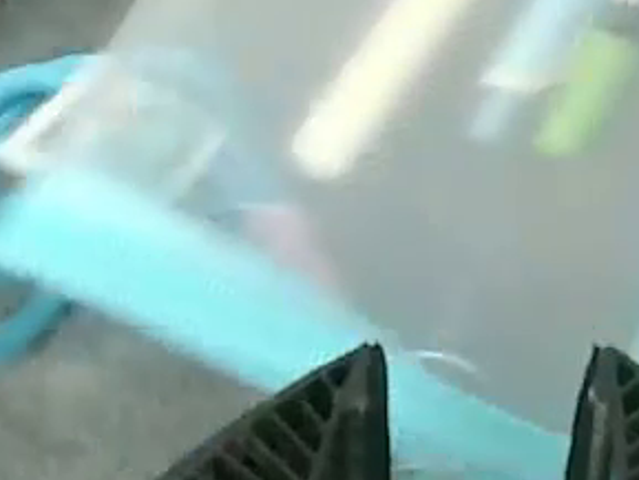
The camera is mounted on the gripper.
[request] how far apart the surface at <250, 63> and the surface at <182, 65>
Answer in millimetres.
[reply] About 13 mm
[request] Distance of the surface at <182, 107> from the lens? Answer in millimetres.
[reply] About 204 mm
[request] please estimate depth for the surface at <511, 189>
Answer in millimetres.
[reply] About 203 mm
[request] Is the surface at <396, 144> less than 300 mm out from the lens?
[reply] Yes
